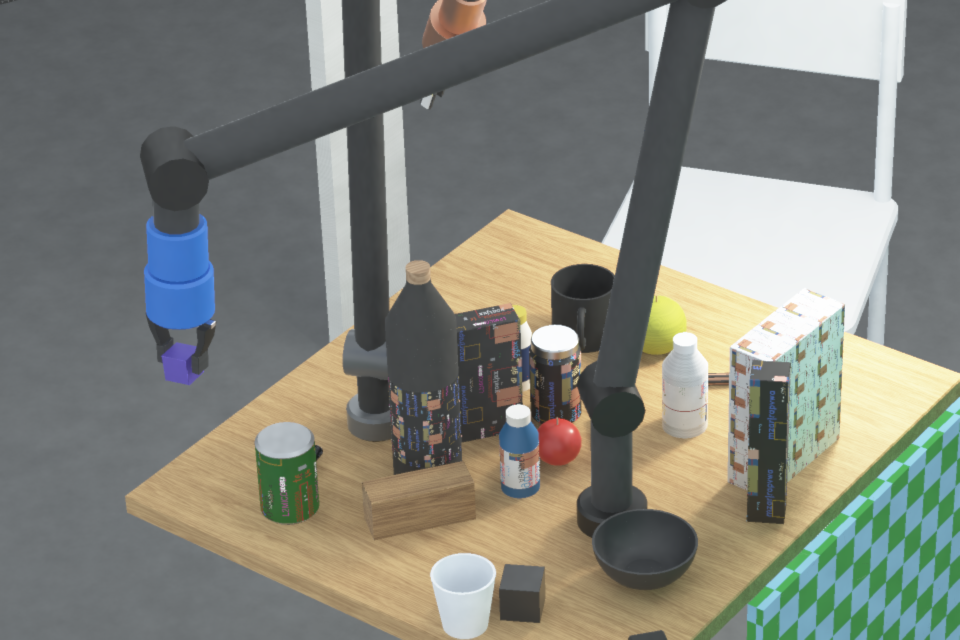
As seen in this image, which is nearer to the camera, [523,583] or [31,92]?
[523,583]

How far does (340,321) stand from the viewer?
17.968 ft

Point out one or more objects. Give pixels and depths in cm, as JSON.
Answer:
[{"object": "block", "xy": [419, 500], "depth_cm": 379.8}, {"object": "box", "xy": [768, 441], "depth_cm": 374.5}]

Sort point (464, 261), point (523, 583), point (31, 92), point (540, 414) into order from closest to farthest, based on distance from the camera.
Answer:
point (523, 583) → point (540, 414) → point (464, 261) → point (31, 92)

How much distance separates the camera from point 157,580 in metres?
5.017

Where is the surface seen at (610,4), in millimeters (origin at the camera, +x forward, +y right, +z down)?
(3395, 143, -347)

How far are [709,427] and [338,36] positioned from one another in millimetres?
1452

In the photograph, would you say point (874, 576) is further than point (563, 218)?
No

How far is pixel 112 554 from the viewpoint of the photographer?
199.90 inches

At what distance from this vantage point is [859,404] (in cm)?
401.7

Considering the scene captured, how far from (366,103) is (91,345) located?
7.499ft

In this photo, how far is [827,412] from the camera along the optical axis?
3.905 m

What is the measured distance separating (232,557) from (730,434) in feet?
2.090

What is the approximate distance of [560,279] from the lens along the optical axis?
415.4cm

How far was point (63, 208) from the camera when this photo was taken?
5.979 meters

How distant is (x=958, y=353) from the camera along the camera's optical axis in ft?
17.977

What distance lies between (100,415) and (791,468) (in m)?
1.855

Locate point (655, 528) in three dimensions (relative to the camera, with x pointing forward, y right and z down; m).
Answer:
(3.768, 0.214, 0.254)
